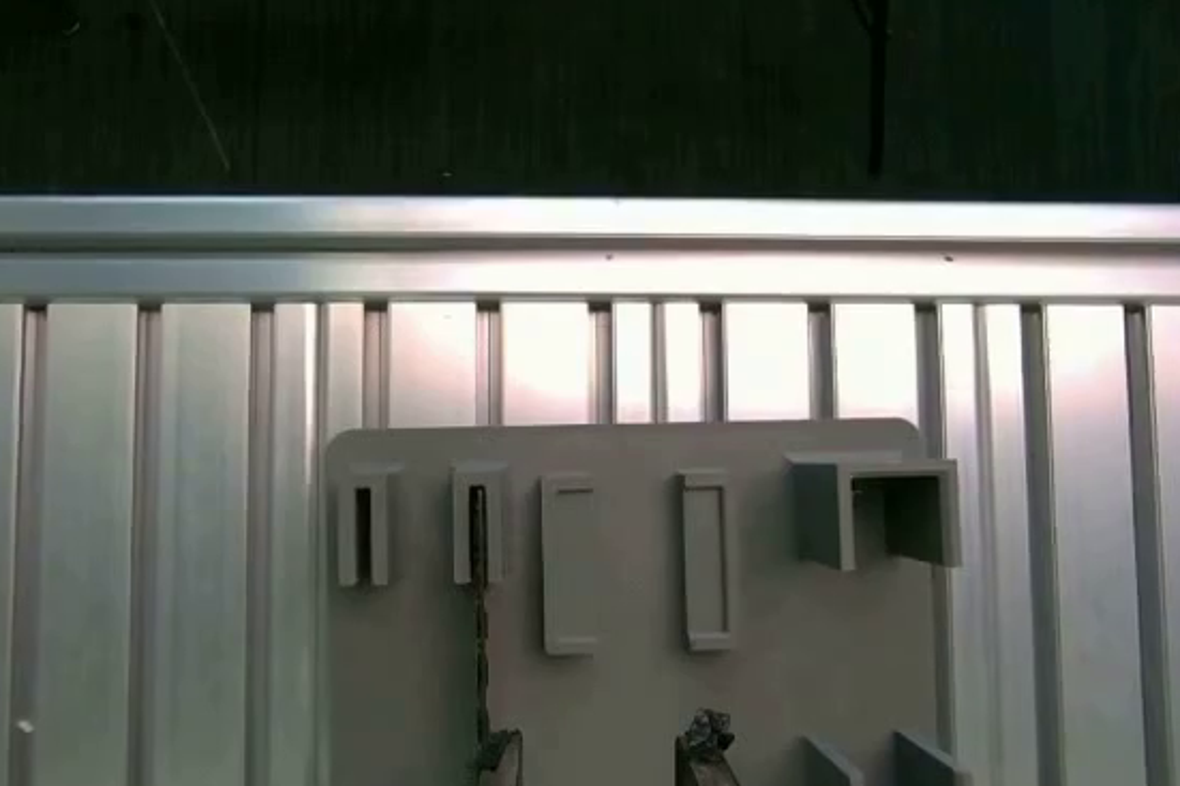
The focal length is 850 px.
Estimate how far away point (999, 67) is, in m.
1.162
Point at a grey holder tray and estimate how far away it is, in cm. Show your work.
Location: (739, 570)
Opposite edges: (331, 670), (937, 658)
Span in the image = sqrt((937 - 331)**2 + (670 - 658)**2) = 606 px
Actual span ~ 20.9 cm
Distance from the camera = focal length * actual span / span in the image = 850 * 20.9 / 606 = 29.3 cm
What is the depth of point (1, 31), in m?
1.096
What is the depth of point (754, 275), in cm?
30.6
